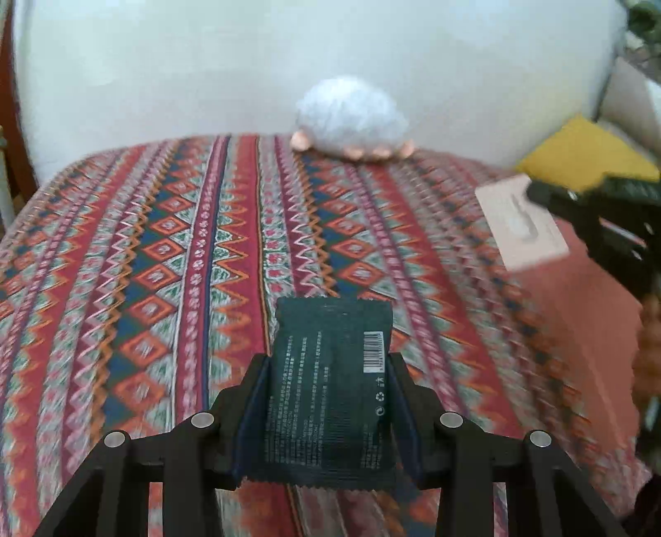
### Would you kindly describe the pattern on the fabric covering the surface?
Colourful stripes with diamonds and zigzags

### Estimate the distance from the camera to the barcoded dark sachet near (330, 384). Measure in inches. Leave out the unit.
3.7

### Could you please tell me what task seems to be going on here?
The gripper seems to be picking up or putting down a small dark packet on a patterned fabric surface.

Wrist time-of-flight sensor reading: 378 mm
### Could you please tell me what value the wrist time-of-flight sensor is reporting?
The wrist time-of-flight sensor is reporting 378 mm.

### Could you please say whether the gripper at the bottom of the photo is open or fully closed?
Partly open, with the packet between its jaws

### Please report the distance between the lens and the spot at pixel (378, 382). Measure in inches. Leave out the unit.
3.7

